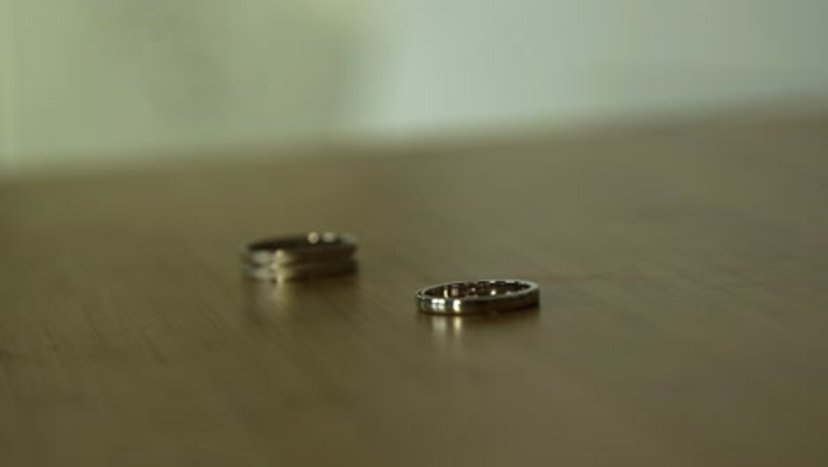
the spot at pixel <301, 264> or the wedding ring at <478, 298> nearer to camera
The wedding ring at <478, 298>.
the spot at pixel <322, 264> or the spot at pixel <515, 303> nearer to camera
The spot at pixel <515, 303>.
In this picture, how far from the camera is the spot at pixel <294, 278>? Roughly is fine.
20 inches.
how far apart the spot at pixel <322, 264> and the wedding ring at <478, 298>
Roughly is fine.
3 inches.
